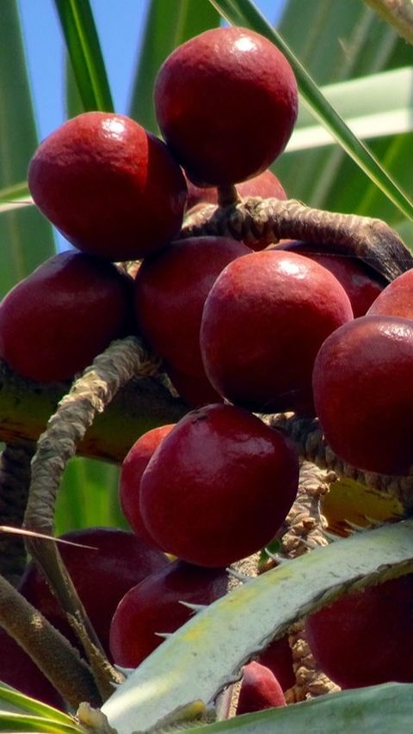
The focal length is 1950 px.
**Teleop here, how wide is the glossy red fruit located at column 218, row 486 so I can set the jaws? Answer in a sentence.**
For the glossy red fruit located at column 218, row 486, the width is 2.3 in.

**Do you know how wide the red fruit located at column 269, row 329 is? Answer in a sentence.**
The red fruit located at column 269, row 329 has a width of 2.3 in.

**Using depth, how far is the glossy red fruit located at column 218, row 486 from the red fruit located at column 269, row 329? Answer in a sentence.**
The direct distance between the glossy red fruit located at column 218, row 486 and the red fruit located at column 269, row 329 works out to 2.5 in.

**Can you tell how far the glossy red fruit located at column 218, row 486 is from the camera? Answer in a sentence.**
The glossy red fruit located at column 218, row 486 appears at a camera distance of 27.5 in.

